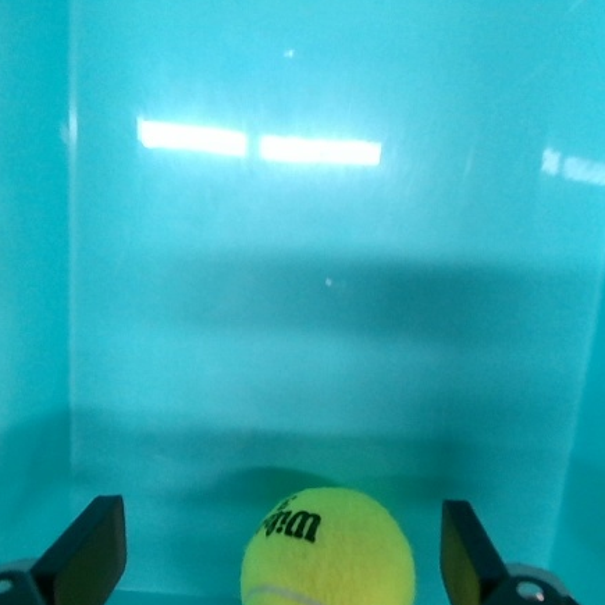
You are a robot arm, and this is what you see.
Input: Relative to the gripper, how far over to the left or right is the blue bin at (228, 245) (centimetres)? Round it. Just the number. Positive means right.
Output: -3
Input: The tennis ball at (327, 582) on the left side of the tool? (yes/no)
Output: no
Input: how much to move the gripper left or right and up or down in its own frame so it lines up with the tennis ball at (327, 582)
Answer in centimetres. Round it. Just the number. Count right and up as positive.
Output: (1, -3)
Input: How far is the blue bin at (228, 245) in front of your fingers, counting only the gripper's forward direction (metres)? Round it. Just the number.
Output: 0.06
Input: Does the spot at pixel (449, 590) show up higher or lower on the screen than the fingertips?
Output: lower
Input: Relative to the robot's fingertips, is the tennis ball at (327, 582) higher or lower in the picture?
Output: lower
